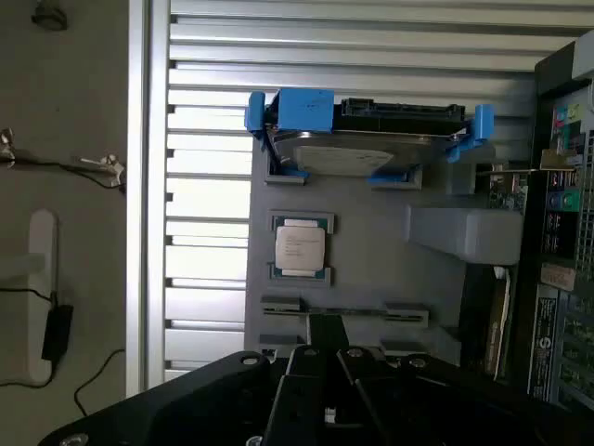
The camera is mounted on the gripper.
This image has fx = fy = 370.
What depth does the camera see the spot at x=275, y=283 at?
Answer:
33.2 cm
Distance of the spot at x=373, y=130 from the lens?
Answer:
17.9 cm
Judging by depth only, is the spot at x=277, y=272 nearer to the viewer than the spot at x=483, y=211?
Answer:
no
